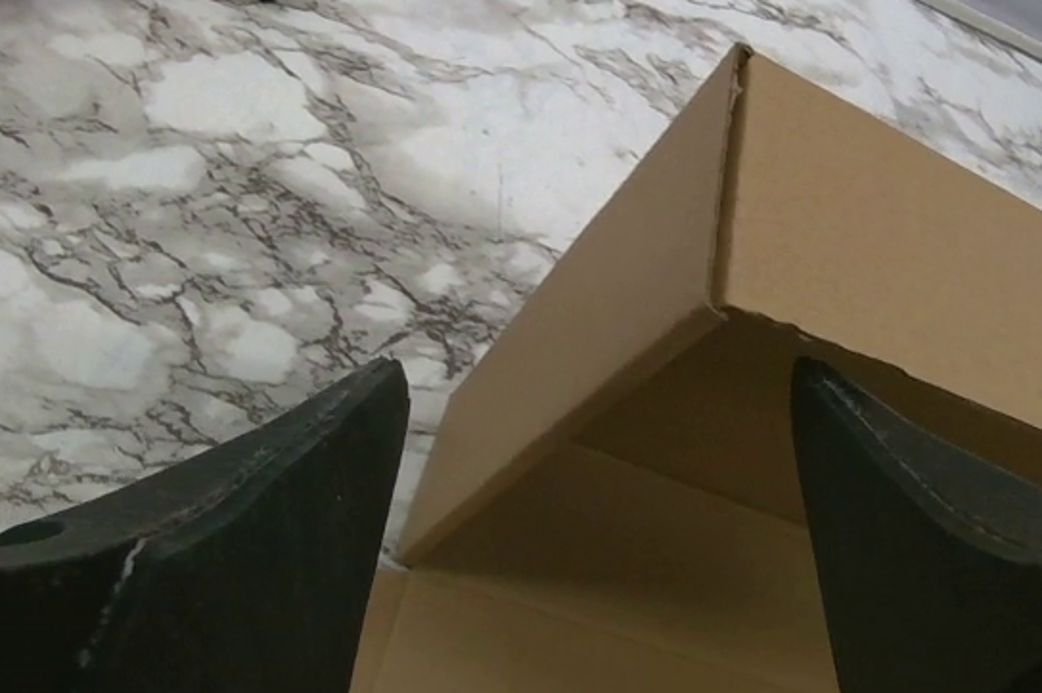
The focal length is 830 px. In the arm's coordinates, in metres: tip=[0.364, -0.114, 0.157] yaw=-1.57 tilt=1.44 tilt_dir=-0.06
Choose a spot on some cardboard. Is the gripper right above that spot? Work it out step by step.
Cardboard: pixel (608, 598)
Where the gripper would land: (595, 376)
Gap right in the picture ≈ 0.076 m
Gap up in the picture ≈ -0.008 m
Picture right, in the arm's axes = (cos(yaw), sin(yaw)) = (cos(-1.57), sin(-1.57)) = (0.001, -1.000)
Picture up, in the arm's axes = (-sin(yaw), cos(yaw)) = (1.000, 0.001)
Move = gap right × picture right + gap up × picture up = 0.076 × (0.001, -1.000) + (-0.008) × (1.000, 0.001) = (-0.008, -0.076) m
New position = tip + move = (0.364, -0.114) + (-0.008, -0.076) = (0.356, -0.190) m
Length of the move = √((-0.008)² + (-0.076)²) = 0.076 m
Lined up (within 0.02 m)? 0.076 ≥ 0.02, so no
